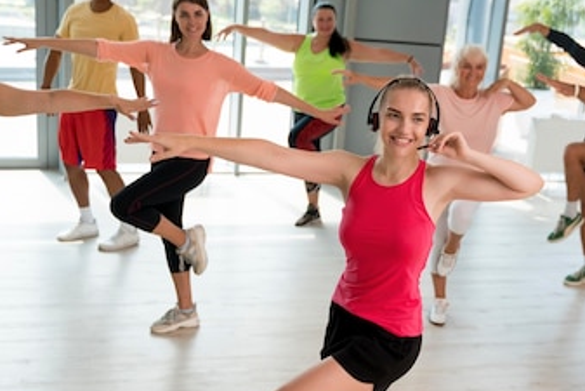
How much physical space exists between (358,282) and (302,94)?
3897 millimetres

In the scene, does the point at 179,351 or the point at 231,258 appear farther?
the point at 231,258

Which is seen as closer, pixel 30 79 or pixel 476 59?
pixel 476 59

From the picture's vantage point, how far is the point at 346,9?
773cm

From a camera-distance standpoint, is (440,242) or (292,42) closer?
(440,242)

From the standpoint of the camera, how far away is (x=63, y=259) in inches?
227

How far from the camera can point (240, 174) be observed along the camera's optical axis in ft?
26.9

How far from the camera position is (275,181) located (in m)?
8.02

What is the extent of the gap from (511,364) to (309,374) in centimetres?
229

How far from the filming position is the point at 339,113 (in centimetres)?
389

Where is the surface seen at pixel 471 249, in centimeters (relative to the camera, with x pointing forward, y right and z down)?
(660, 122, 37)

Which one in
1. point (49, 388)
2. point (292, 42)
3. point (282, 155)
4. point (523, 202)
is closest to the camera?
point (282, 155)

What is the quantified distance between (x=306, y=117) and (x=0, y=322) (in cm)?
271

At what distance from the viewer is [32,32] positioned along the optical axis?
24.5ft

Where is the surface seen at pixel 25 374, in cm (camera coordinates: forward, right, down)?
(430, -116, 78)

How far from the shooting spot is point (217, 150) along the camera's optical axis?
2989 millimetres

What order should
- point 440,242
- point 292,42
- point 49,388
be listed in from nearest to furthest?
point 49,388, point 440,242, point 292,42

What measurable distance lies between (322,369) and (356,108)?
5.51 m

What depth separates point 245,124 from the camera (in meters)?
8.27

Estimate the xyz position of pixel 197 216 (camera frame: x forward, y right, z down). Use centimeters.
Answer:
(690, -67, 15)

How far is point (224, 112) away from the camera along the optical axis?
8135mm

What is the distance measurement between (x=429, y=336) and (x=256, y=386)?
1.13 meters

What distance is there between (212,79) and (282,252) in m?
1.91
